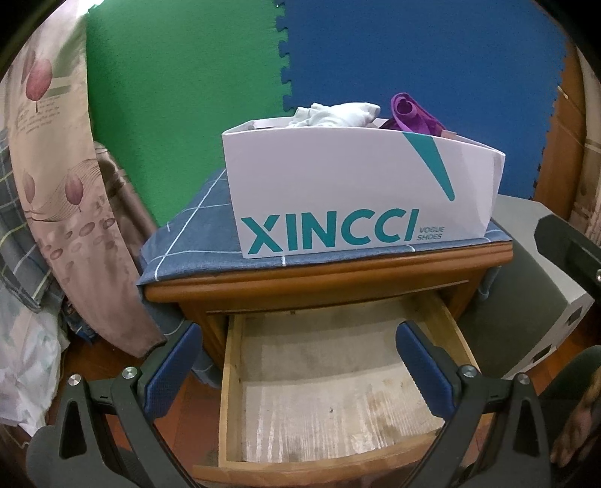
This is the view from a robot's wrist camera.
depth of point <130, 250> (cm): 55.2
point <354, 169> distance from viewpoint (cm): 16.8
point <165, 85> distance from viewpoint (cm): 41.3
